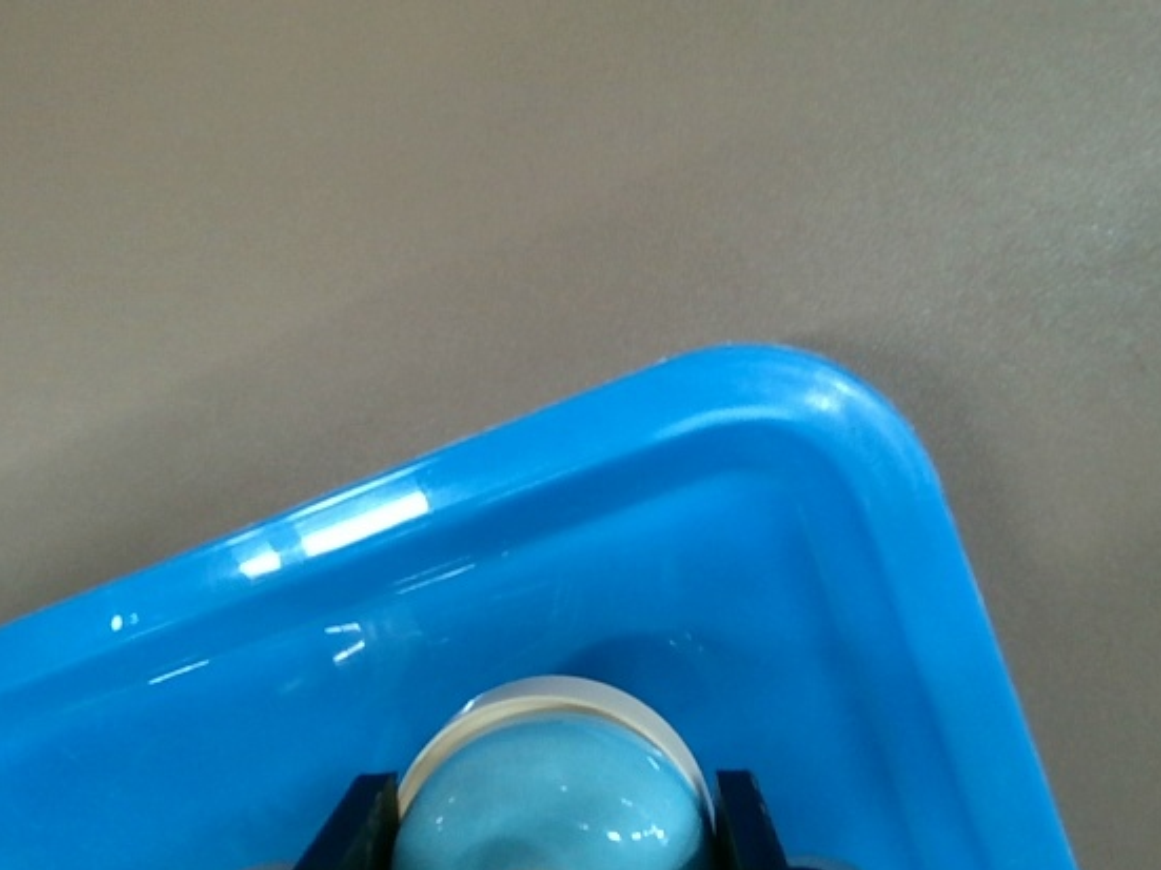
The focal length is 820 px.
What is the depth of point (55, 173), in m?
0.209
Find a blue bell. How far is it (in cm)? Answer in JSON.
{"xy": [546, 862], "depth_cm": 12.5}
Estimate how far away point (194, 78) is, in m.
0.200
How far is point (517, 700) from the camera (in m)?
0.150
